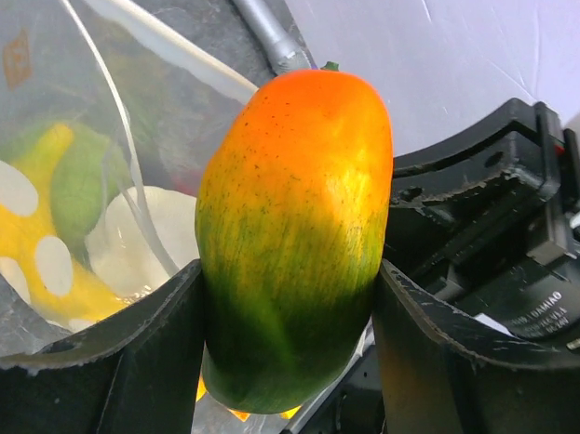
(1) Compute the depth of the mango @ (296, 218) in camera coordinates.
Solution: Close to 0.107 metres.
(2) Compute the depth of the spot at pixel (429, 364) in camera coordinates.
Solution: Close to 0.075 metres.
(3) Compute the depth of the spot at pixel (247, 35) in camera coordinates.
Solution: Close to 0.528 metres.
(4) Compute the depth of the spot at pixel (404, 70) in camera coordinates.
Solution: Close to 0.573 metres.
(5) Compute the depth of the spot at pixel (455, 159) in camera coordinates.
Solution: Close to 0.163 metres.
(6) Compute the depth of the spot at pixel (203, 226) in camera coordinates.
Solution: Close to 0.117 metres.
